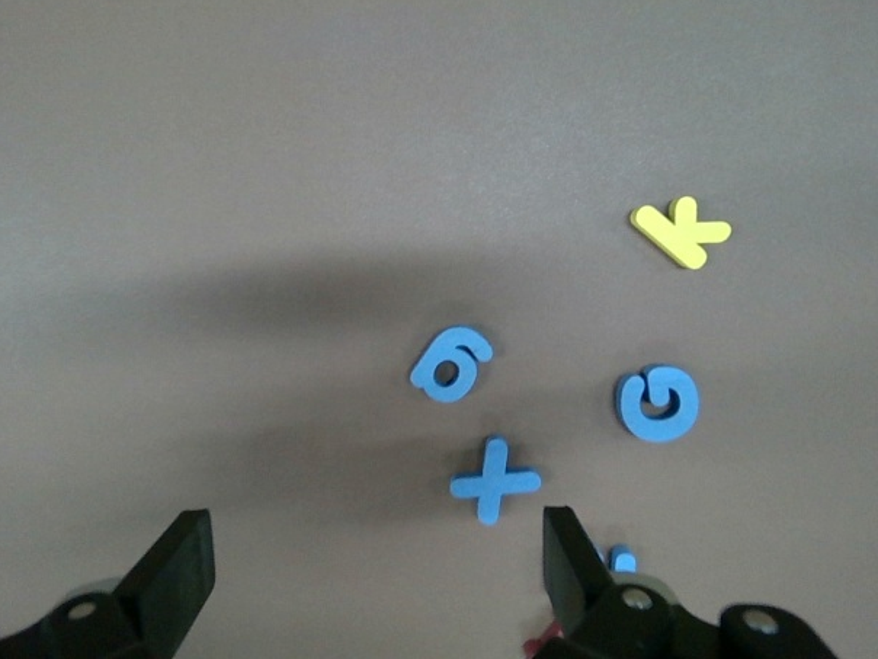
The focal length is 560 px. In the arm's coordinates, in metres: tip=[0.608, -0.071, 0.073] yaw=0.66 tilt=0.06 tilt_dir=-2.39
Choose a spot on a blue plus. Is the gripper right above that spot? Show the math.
Blue plus: at (494, 480)
Spot straight below the gripper: (400, 431)
Gap right in the image: about 0.039 m
Gap up in the image: about -0.019 m
Image right, in the arm's axes = (cos(yaw), sin(yaw)) = (cos(0.66), sin(0.66)) = (0.790, 0.613)
Image up, in the arm's axes = (-sin(yaw), cos(yaw)) = (-0.613, 0.790)
Move = gap right * image right + gap up * image up = 0.039 * (0.790, 0.613) + (-0.019) * (-0.613, 0.790) = (0.042, 0.009) m
New position = tip + move = (0.608, -0.071) + (0.042, 0.009) = (0.650, -0.062) m
Length of the move = sqrt(0.042^2 + 0.009^2) = 0.043 m
Lined up (within 0.02 m)? 0.043 >= 0.02, so no
